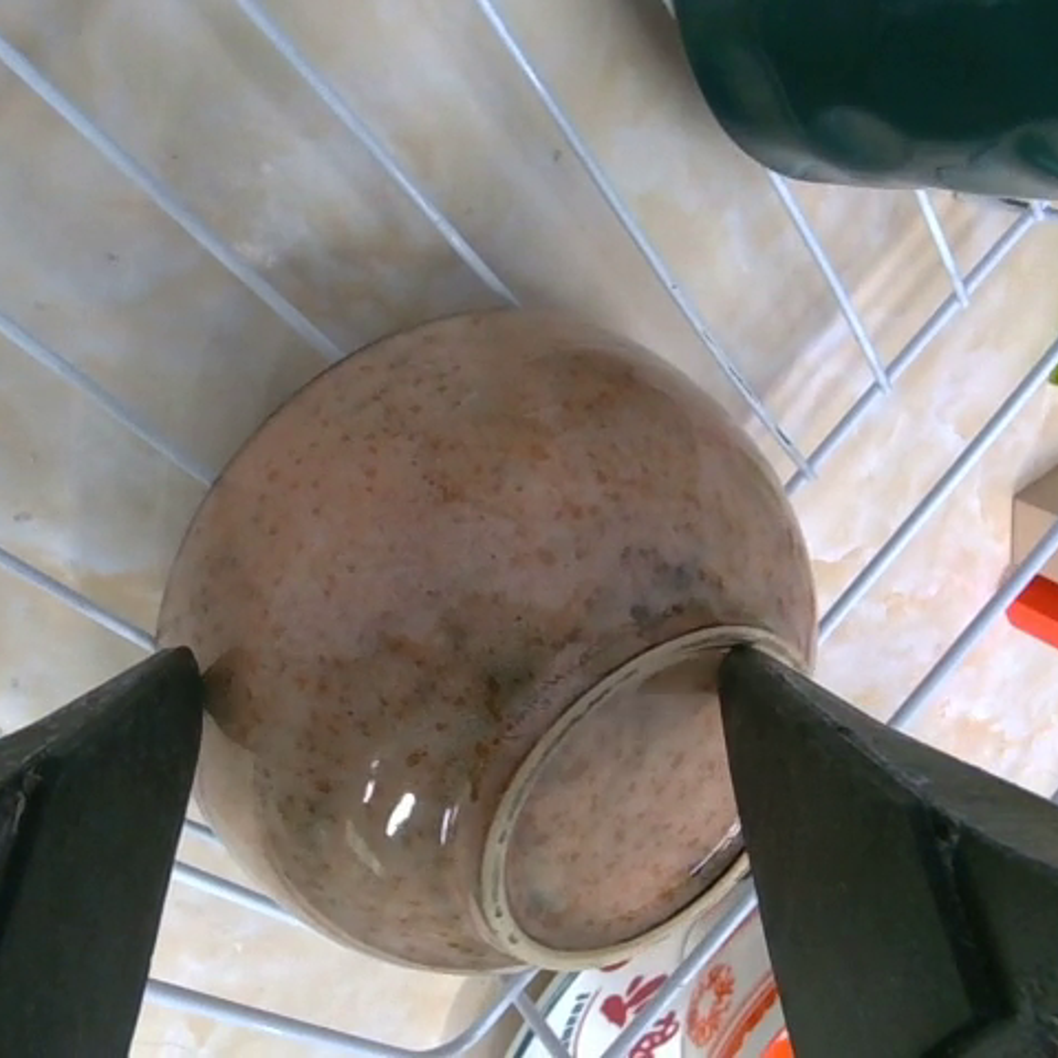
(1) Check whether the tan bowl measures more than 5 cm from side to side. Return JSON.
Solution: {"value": true}
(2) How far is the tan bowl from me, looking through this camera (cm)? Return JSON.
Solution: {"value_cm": 12.8}
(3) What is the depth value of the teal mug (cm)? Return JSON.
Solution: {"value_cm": 13.5}
